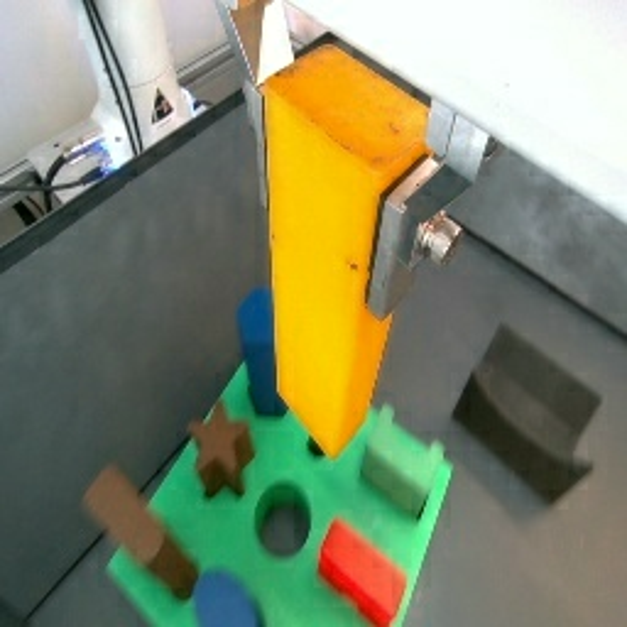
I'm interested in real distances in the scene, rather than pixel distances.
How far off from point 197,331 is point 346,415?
0.936ft

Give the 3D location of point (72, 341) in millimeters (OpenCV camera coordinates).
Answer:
(-228, 19, 370)

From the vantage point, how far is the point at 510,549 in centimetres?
38.0

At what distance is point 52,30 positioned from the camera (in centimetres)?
73.9

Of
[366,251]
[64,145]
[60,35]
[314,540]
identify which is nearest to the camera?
[366,251]

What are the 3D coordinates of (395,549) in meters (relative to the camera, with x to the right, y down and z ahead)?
(0.079, 0.154, 0.336)

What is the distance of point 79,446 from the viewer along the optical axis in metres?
0.376

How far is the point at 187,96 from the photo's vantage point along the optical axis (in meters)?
0.625

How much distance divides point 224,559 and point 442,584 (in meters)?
0.208

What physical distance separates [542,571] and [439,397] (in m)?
0.161

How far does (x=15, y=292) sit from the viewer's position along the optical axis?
13.59 inches

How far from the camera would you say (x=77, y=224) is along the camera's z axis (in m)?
0.372

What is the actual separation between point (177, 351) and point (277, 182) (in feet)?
1.045

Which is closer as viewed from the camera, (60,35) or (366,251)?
(366,251)

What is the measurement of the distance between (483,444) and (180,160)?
41.7cm

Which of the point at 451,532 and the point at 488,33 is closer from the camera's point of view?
the point at 488,33

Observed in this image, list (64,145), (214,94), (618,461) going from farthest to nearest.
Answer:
(214,94)
(64,145)
(618,461)

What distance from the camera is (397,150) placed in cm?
11.2

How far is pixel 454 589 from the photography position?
36.4 centimetres

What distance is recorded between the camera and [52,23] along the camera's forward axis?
2.411ft

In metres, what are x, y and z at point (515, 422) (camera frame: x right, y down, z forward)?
(0.210, 0.080, 0.383)

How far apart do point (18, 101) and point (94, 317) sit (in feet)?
1.940

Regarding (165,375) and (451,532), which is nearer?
(451,532)
